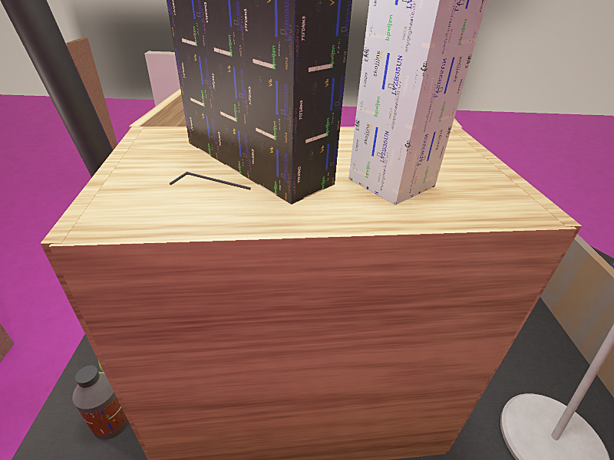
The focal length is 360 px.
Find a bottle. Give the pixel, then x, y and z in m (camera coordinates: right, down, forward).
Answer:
(98,403), at (-0.323, 0.269, 0.563)

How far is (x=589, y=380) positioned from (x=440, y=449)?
0.257 meters

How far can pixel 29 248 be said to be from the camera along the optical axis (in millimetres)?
2283

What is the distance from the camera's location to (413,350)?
1.412 ft

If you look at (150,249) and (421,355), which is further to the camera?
(421,355)

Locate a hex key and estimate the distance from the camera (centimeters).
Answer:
(209, 179), 38.9 centimeters

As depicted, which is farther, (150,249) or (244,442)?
(244,442)

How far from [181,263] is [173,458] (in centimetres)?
37.5

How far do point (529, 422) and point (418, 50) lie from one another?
684 millimetres

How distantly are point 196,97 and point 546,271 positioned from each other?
418mm

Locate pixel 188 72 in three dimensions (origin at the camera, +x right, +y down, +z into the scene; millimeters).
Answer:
(-130, -173, 399)

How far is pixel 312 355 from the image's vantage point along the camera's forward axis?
1.360ft

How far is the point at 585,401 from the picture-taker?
2.326 ft

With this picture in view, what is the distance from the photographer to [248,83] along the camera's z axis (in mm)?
330

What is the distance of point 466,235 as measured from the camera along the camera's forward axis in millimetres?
332

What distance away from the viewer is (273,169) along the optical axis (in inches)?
13.94

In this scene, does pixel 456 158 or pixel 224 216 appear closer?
pixel 224 216

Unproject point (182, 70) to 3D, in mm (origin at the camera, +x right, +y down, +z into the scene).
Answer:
(-139, -179, 406)

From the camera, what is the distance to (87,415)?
56.9cm
